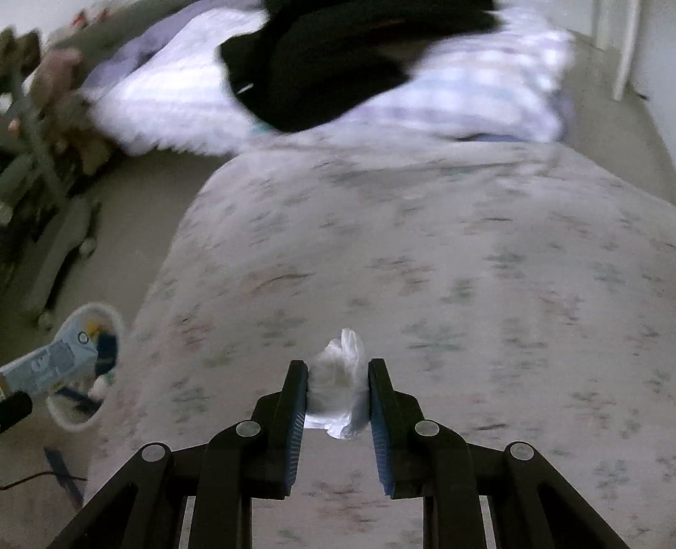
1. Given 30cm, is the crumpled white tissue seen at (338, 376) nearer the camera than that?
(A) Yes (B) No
(A) Yes
